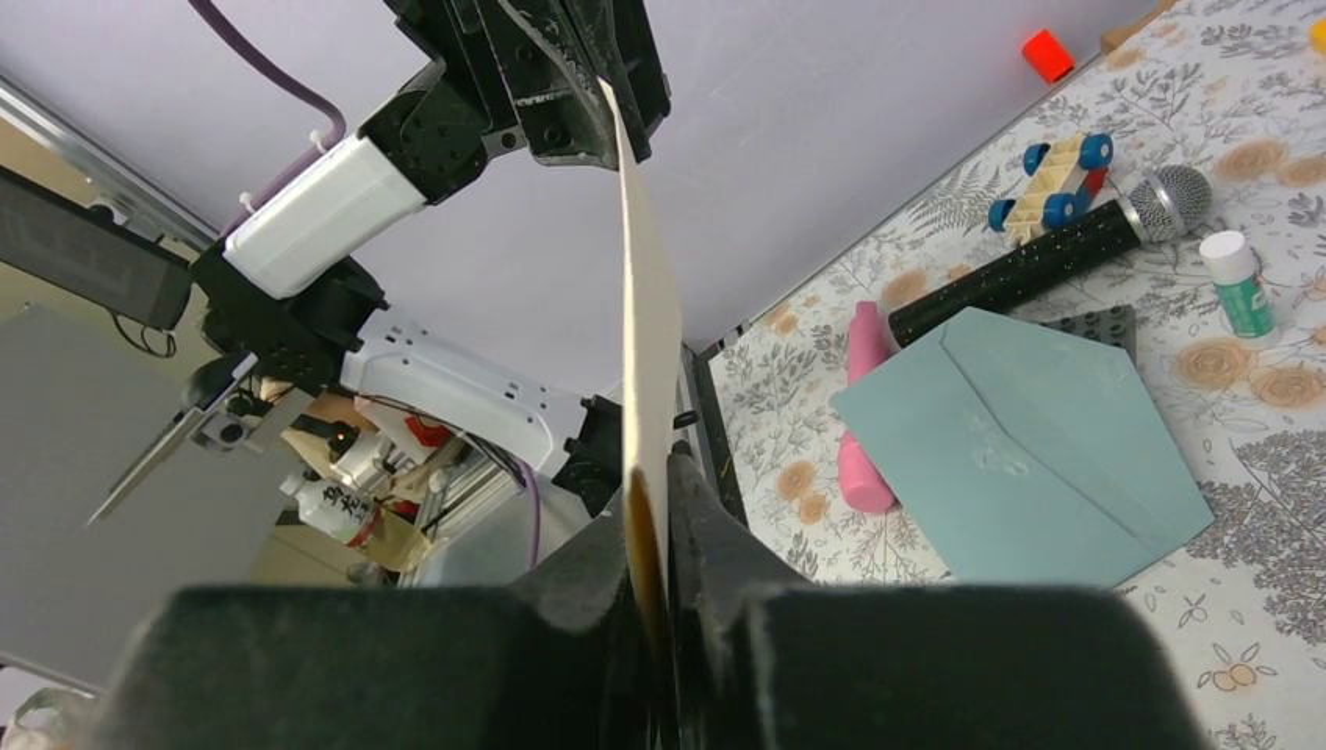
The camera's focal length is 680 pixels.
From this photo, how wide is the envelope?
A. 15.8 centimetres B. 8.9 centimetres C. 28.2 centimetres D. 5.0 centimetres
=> A
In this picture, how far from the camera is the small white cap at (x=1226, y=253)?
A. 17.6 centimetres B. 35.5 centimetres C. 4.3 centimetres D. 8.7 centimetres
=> B
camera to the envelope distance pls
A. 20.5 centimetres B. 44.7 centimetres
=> B
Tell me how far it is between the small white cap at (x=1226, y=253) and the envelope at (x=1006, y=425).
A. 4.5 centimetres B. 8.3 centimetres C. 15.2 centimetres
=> C
